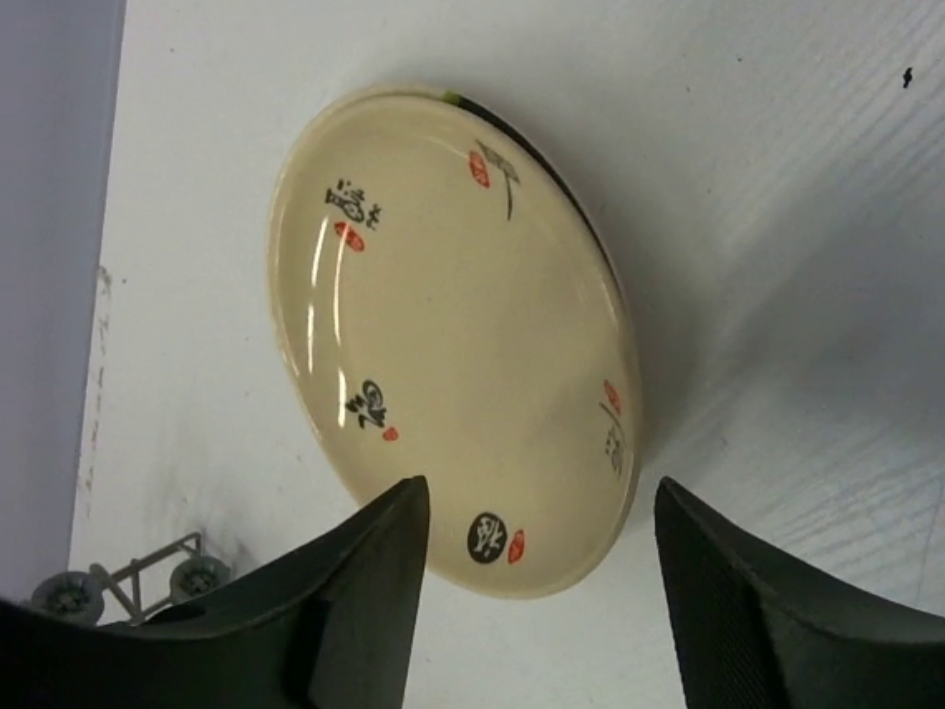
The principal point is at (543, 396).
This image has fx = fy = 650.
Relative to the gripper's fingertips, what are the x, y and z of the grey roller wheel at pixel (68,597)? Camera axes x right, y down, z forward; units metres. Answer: (-0.237, 0.083, 0.174)
